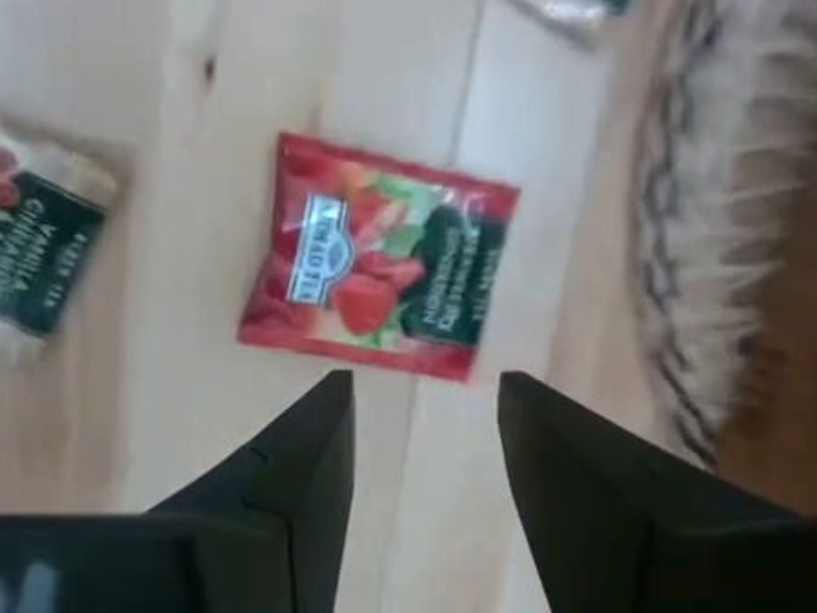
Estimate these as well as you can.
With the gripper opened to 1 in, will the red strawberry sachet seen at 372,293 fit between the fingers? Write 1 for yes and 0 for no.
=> 0
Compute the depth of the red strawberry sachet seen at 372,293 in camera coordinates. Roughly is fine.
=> Maybe 18 cm.
